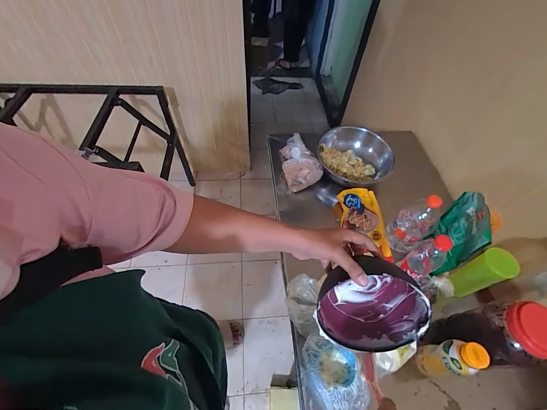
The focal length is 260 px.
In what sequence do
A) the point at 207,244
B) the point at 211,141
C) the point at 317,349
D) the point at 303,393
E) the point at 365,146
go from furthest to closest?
the point at 211,141, the point at 365,146, the point at 303,393, the point at 317,349, the point at 207,244

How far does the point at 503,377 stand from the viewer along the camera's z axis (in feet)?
1.905

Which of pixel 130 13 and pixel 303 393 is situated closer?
pixel 303 393

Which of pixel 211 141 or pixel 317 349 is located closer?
pixel 317 349

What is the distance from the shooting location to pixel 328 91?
2.430m

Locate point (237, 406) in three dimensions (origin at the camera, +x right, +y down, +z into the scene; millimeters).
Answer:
(-152, 858, 1091)

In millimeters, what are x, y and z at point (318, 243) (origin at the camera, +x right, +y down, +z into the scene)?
(66, 56, 374)

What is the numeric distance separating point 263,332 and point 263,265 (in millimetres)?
341

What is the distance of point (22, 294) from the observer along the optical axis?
174mm

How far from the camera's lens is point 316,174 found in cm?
82.7

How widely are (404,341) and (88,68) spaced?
1.550 meters

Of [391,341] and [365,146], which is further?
[365,146]

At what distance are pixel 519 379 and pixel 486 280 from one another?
224mm

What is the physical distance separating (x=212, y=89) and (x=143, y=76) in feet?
1.074

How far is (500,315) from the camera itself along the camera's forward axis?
48.0 cm

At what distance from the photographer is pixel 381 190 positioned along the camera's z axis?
105.8cm

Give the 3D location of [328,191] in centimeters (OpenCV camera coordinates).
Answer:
(19.8, -4.8, 91.2)

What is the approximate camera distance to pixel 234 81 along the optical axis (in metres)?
1.338

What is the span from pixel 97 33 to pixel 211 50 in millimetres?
472

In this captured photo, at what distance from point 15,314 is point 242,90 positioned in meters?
1.386

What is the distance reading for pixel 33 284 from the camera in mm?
184

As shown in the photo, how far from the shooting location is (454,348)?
0.479 m

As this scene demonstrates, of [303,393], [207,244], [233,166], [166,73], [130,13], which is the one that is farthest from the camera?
[233,166]
